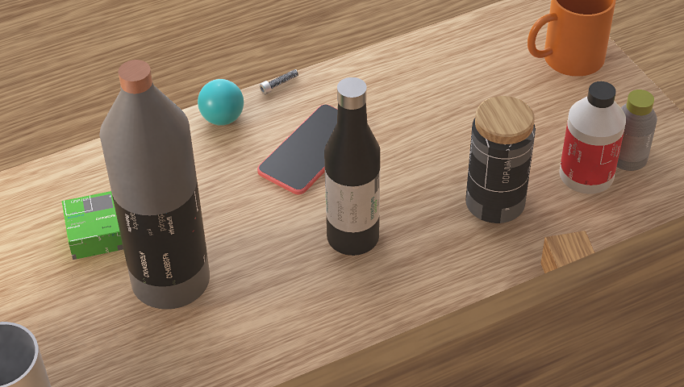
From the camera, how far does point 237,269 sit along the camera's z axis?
1.455 metres

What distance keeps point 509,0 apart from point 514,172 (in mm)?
416

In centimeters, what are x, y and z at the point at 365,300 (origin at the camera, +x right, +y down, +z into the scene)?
(2.6, 11.7, 142.4)

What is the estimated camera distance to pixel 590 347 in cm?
93.7

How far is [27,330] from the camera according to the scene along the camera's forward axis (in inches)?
50.30

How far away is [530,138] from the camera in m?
1.410

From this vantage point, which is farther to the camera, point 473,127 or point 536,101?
point 536,101

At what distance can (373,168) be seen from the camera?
1.374 m

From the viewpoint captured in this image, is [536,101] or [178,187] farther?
[536,101]

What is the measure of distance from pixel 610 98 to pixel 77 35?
6.115 feet

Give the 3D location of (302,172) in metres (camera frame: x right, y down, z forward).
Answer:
(-0.046, -0.025, 1.543)

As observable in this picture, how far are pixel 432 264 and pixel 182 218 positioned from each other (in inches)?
11.82

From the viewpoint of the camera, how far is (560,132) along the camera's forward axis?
5.232ft

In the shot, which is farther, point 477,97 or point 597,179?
point 477,97

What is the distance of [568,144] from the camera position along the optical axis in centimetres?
149.5

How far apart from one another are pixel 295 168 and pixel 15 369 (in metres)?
0.409

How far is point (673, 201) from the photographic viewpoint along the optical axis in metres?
1.517
